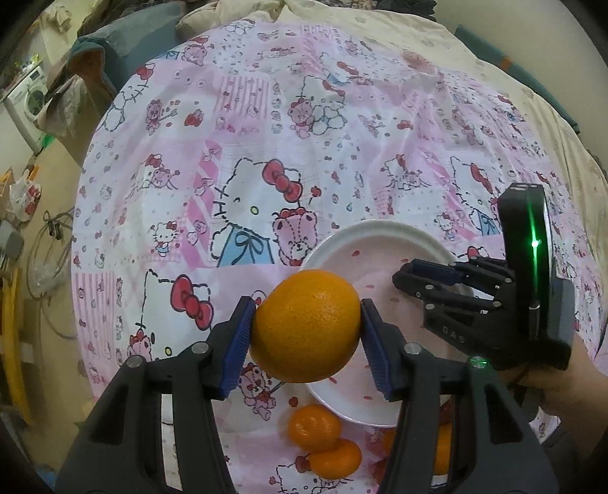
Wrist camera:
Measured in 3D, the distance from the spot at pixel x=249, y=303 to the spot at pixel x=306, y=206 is 6 in.
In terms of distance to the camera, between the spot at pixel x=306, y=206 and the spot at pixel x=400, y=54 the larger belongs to the spot at pixel x=400, y=54.
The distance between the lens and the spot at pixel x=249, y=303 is 4 in.
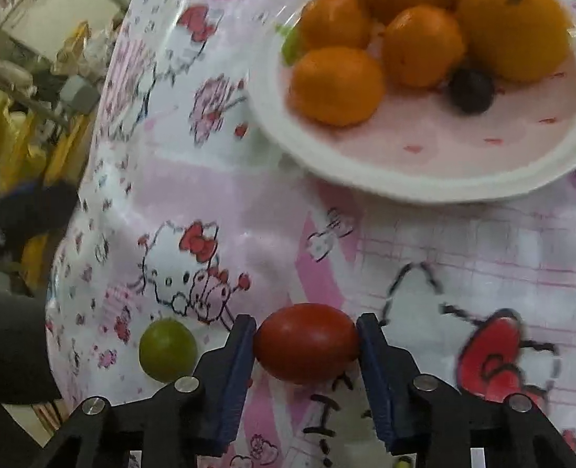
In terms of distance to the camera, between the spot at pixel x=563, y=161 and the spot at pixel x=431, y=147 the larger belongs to the spot at pixel x=431, y=147.
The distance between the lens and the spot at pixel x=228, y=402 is 3 in.
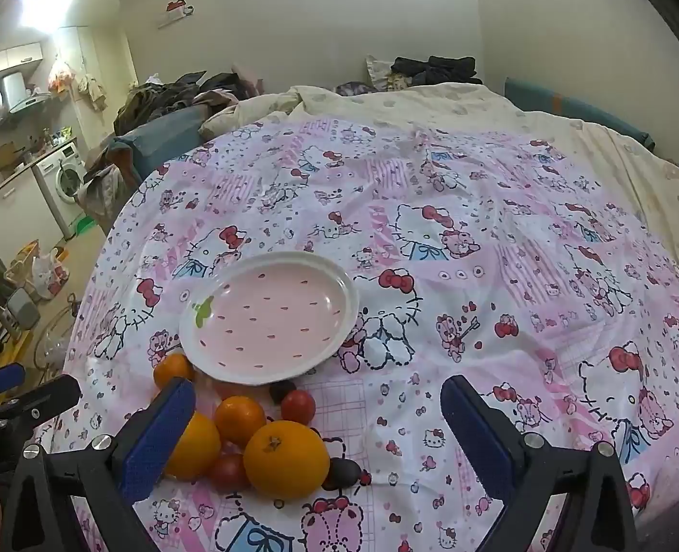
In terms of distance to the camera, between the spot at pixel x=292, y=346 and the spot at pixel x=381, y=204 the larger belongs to the spot at pixel x=381, y=204.
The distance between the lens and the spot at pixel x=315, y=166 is 24 in.
